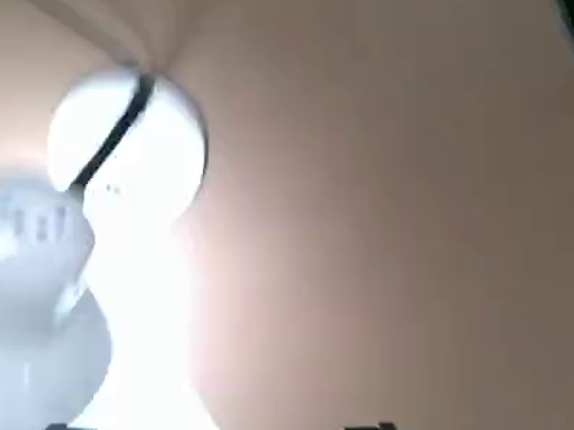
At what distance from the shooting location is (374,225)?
573 mm

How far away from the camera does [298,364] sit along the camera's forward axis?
1.805ft

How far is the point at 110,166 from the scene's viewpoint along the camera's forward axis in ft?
1.663

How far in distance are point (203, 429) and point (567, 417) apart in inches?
16.34

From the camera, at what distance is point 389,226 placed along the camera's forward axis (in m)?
0.576

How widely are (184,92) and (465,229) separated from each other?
32.0 centimetres

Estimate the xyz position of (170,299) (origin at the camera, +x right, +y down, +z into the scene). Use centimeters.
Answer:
(-11.1, 8.1, 51.9)

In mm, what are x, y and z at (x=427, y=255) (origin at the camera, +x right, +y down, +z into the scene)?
(146, 43, 587)

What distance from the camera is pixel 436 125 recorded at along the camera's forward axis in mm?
591

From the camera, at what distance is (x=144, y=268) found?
1.685 feet

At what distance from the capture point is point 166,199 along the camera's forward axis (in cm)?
52.0

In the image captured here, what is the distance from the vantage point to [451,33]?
0.595 meters

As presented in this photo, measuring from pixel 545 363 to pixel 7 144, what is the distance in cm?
59.9

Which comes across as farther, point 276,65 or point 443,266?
point 443,266

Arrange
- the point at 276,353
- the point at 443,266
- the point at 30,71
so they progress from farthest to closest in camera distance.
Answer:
the point at 443,266, the point at 276,353, the point at 30,71

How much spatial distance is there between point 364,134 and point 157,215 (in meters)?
0.221

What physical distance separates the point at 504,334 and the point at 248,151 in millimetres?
342

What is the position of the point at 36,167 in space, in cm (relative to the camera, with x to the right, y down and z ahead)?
(-22.5, -4.3, 49.2)

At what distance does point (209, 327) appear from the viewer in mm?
528

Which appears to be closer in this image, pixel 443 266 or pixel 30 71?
pixel 30 71

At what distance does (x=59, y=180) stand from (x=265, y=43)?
23.2 centimetres

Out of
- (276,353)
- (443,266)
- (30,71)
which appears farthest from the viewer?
(443,266)

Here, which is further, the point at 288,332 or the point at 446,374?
the point at 446,374
